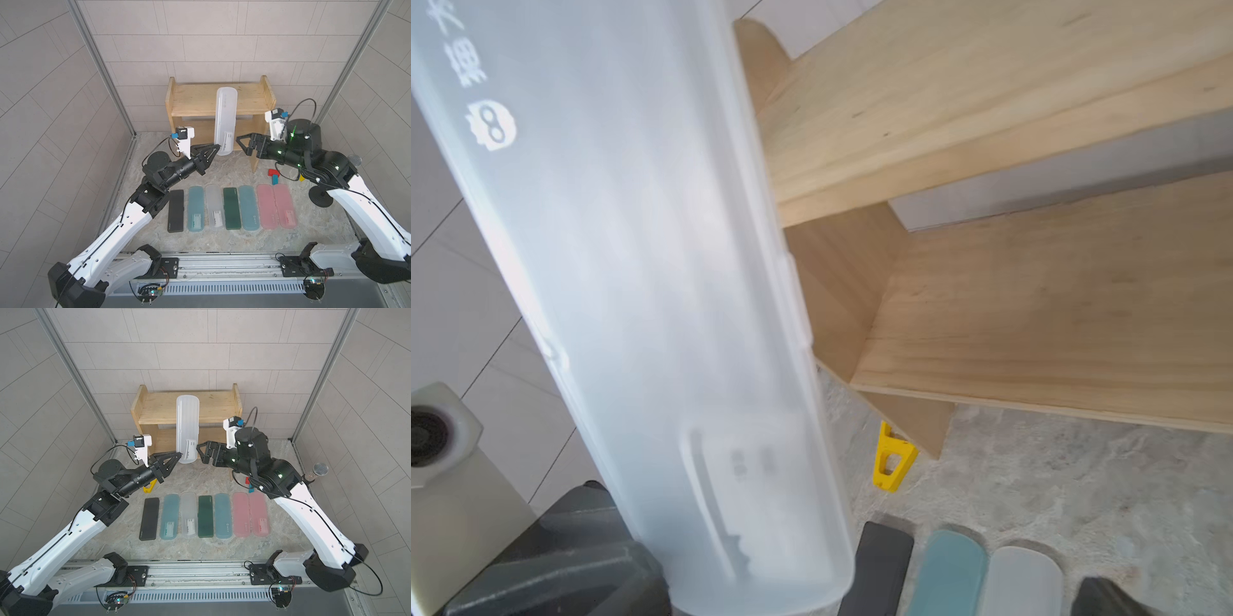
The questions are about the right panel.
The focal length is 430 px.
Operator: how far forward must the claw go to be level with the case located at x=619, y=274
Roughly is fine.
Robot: Approx. 0.04 metres.
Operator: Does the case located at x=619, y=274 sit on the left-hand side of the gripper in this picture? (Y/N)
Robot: Y.
